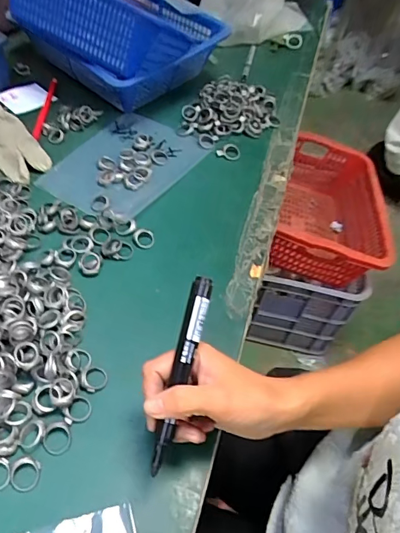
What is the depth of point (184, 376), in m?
0.296
